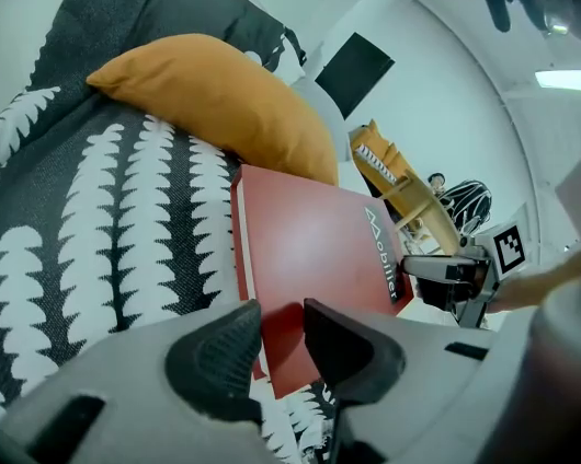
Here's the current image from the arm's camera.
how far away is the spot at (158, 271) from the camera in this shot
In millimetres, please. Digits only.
105

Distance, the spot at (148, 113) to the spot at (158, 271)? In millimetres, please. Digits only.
192

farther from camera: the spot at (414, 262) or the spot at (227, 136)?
spot at (414, 262)

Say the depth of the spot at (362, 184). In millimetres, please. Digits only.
407

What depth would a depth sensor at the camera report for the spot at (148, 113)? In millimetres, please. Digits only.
132

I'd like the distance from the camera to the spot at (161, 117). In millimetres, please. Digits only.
141

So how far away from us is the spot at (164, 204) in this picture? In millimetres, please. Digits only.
126

